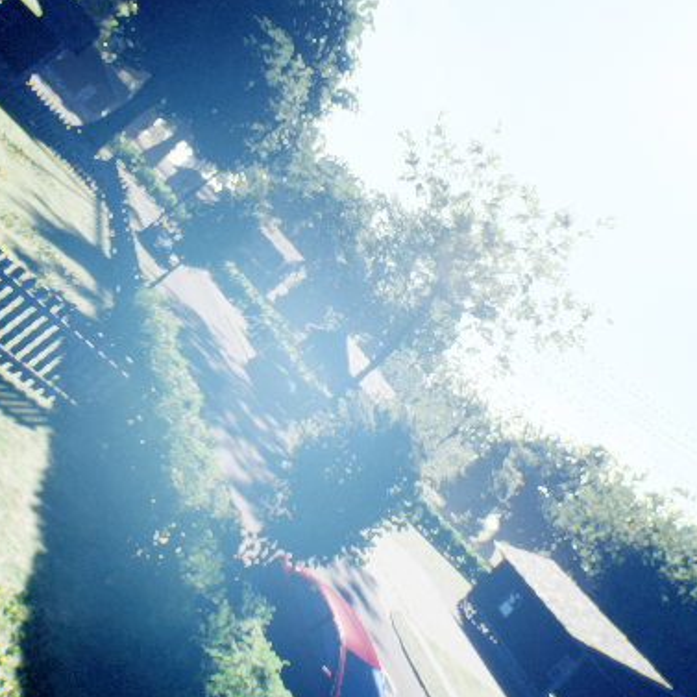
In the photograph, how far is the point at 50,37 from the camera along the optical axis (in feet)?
113

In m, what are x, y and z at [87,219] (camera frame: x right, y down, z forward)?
(-12.03, -6.14, 28.33)

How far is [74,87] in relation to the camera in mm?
76250

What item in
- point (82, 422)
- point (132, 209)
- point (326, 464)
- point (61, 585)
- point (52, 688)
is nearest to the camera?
point (52, 688)

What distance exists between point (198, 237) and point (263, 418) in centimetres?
900

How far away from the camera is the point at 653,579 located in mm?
56567

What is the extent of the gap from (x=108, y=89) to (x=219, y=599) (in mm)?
79307

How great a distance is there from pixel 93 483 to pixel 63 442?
1091 millimetres

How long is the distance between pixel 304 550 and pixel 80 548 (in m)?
3.99

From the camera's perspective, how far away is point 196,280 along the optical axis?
4855 centimetres

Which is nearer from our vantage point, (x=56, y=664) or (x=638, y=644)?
(x=56, y=664)

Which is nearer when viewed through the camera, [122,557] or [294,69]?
[122,557]

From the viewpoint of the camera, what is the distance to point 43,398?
459 inches

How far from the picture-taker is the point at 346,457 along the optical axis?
11727 mm

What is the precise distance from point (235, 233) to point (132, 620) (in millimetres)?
20856

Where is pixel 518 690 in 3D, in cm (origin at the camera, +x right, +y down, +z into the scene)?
(1001, 1971, 3473)

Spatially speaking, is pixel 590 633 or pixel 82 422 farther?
pixel 590 633

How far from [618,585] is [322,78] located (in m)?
56.0

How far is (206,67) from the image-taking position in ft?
148

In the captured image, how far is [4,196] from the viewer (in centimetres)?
1931

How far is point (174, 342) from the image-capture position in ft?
50.0

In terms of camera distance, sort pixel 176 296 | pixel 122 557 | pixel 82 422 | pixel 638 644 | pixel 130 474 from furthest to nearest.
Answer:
pixel 638 644
pixel 176 296
pixel 82 422
pixel 130 474
pixel 122 557

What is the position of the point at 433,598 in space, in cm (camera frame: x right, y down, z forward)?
(483, 1363, 3308)
